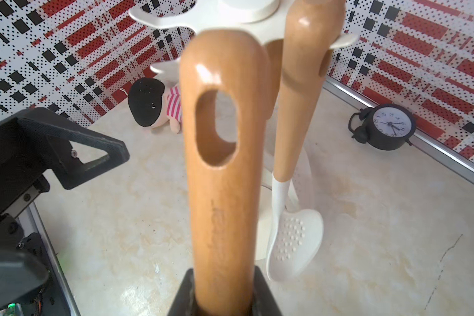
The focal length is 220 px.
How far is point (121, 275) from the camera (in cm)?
45.1
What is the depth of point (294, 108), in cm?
12.4
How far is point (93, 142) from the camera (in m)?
0.17
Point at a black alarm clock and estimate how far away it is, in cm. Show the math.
Location: (386, 129)
Edge pixels: (378, 106), (386, 150)
Apparent span = √((386 − 378)² + (150 − 106)²) = 45 px
Real span ≈ 8.9 cm
Distance from the camera = focal length × real span / apparent span = 220 × 8.9 / 45 = 43.5 cm
